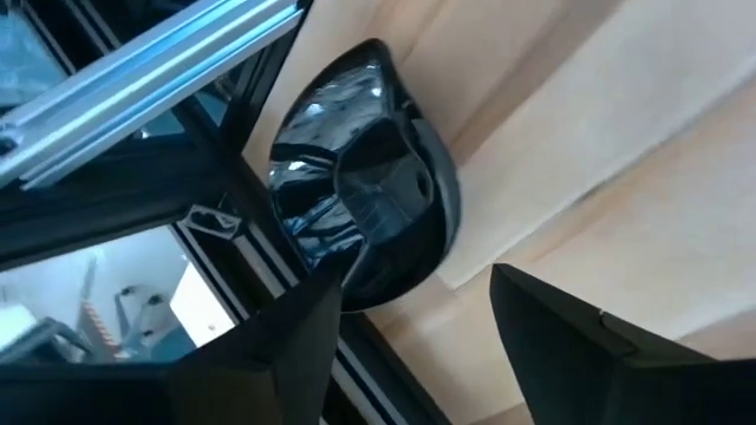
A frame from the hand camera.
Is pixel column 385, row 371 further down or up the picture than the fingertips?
down
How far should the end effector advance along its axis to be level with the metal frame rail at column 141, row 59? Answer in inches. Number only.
2.4
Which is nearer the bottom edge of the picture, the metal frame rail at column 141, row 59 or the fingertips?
the fingertips
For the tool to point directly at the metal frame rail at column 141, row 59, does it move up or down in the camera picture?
up
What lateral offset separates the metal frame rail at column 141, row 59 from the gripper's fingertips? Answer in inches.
left by 4.1
